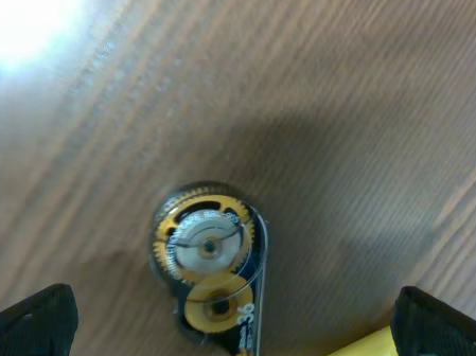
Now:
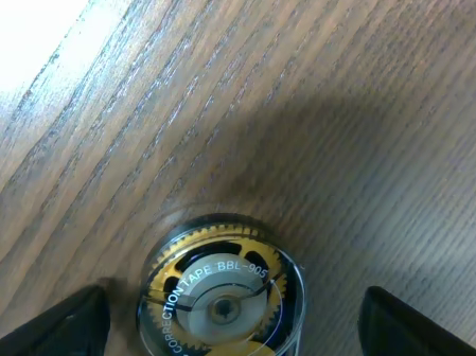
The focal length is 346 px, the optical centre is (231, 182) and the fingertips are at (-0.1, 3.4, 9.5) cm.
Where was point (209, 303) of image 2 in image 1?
[199, 242]
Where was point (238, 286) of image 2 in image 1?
[219, 229]
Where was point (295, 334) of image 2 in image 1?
[261, 269]
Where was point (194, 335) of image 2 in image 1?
[189, 267]
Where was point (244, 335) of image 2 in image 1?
[224, 268]
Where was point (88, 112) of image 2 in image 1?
[109, 110]
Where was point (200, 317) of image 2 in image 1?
[194, 253]
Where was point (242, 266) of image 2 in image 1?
[221, 214]
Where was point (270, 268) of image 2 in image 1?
[241, 217]
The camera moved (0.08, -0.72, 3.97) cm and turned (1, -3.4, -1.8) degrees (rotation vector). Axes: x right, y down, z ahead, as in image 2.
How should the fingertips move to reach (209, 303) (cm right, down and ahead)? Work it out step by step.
Match in image 1: (199, 242)
Lens distortion: small
Corrected for the turn = (199, 242) rotated by (-1, 3.4, 1.8) degrees = (218, 247)
Parallax in y = 247 - 303 = -56 px
Pixels from centre = 247 - 182 = 65 px
Depth = (focal length * move down - pixels from centre * move ahead) / parallax = (346 * (-0.72) - 65 * 3.97) / (-56) = (-249.12 - 258.05) / (-56) = -507.17 / (-56) = 9.1 cm
Right of the camera = (x - centre x) * depth / focal length = (209 - 231) * 9.1 / 346 = -0.6 cm
Down from the camera = (y - centre y) * depth / focal length = (303 - 182) * 9.1 / 346 = 3.2 cm
From the fingertips = (right, down, depth) - fingertips = (-0.6, 3.2, 9.1) - (-0.1, 3.4, 9.5) = (-0.5, -0.2, -0.4) cm
If I closed now, would that point be between the fingertips? yes
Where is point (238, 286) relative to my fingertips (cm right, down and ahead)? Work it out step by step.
Match in image 1: (219, 229)
Lens distortion: small
Corrected for the turn = (219, 229) rotated by (-1, 3.4, 1.8) degrees = (238, 235)
Parallax in y = 235 - 286 = -51 px
Pixels from centre = 235 - 182 = 53 px
Depth = (focal length * move down - pixels from centre * move ahead) / parallax = (346 * (-0.72) - 53 * 3.97) / (-51) = (-249.12 - 210.41) / (-51) = -459.53 / (-51) = 9.0 cm
Right of the camera = (x - centre x) * depth / focal length = (238 - 231) * 9.0 / 346 = 0.2 cm
Down from the camera = (y - centre y) * depth / focal length = (286 - 182) * 9.0 / 346 = 2.7 cm
From the fingertips = (right, down, depth) - fingertips = (0.2, 2.7, 9.0) - (-0.1, 3.4, 9.5) = (0.3, -0.7, -0.5) cm
If I closed now, would that point be between the fingertips? yes
